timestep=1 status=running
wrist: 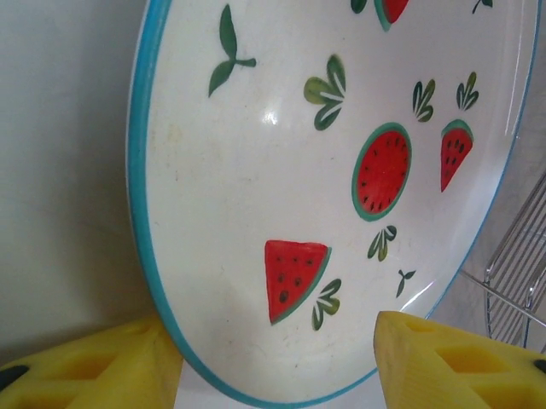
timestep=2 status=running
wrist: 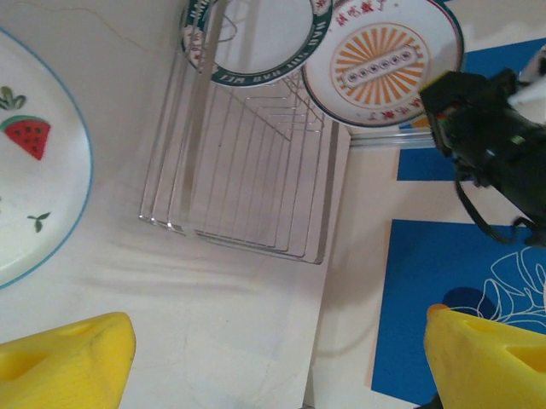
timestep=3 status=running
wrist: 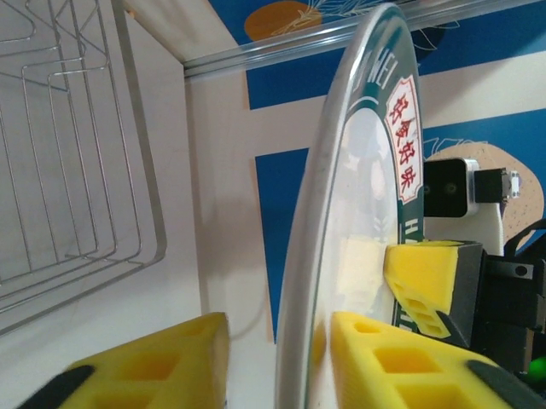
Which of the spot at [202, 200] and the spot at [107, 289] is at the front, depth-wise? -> the spot at [107, 289]
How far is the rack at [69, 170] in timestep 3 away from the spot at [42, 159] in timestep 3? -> about 3.8 centimetres
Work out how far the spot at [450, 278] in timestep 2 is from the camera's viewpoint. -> about 77.0 centimetres
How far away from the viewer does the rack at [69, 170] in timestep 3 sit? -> about 40.7 centimetres
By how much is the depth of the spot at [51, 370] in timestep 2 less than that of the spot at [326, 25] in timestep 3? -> 64.3 centimetres
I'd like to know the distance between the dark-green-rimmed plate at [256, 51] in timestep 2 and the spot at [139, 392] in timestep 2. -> about 41.6 centimetres
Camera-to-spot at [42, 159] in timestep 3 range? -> about 37.2 centimetres
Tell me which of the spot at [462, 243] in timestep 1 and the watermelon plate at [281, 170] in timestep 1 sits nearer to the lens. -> the watermelon plate at [281, 170] in timestep 1
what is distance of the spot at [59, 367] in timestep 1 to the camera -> about 6.5 centimetres
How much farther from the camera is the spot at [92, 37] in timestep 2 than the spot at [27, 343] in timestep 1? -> 24.6 centimetres
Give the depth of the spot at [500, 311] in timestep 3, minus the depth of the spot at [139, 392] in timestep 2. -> -18.9 centimetres
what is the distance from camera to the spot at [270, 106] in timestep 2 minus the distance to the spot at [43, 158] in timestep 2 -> about 29.6 centimetres
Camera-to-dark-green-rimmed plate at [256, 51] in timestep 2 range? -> about 39.0 centimetres
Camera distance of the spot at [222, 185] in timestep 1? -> about 9.0 centimetres
